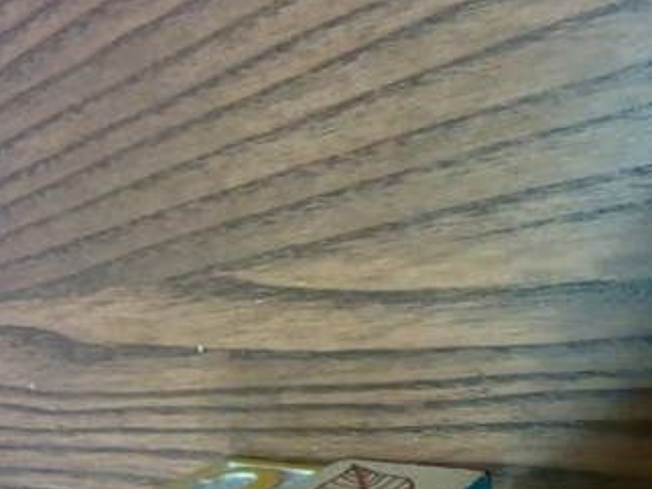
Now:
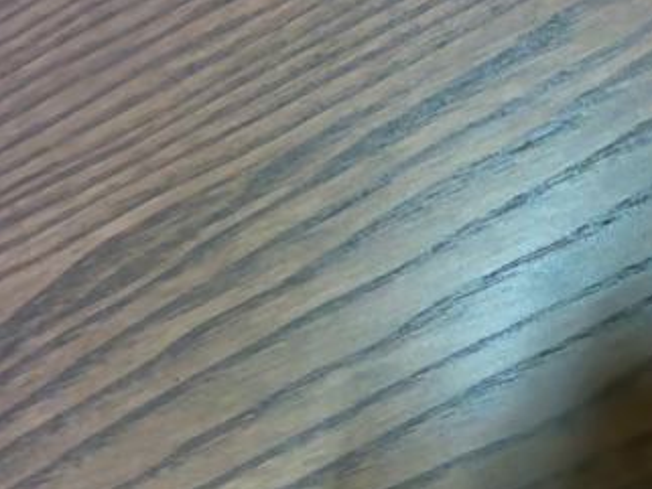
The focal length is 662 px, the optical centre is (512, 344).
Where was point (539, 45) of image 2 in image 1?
out of view
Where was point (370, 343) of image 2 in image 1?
out of view
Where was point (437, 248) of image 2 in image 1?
out of view
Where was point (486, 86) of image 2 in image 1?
out of view
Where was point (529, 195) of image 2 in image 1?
out of view
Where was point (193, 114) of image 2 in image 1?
out of view
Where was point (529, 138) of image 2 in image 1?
out of view
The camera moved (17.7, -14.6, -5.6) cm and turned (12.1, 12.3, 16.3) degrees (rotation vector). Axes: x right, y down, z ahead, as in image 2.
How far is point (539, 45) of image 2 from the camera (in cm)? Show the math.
Match in image 1: out of view, so can't triangulate
Estimated depth ≈ 12.8 cm
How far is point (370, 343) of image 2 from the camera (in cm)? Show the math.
Match in image 1: out of view, so can't triangulate
Estimated depth ≈ 13.4 cm
